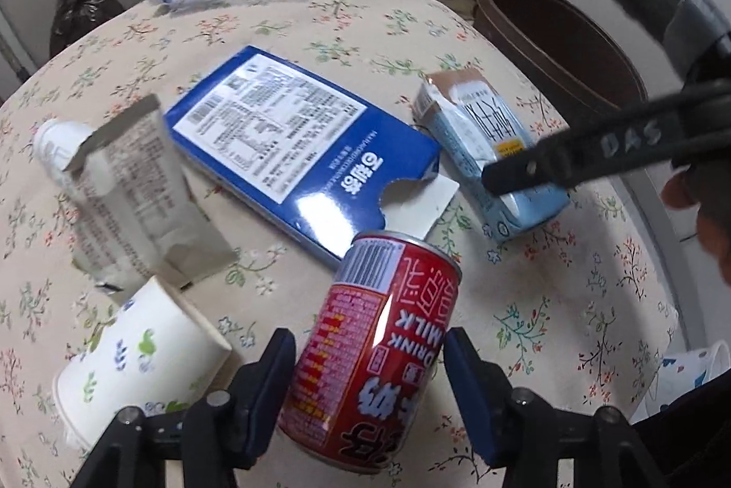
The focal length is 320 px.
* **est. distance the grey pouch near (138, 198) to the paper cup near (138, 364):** 7.0 cm
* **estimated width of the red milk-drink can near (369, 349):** 4.4 cm
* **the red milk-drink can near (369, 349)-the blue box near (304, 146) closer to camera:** The red milk-drink can
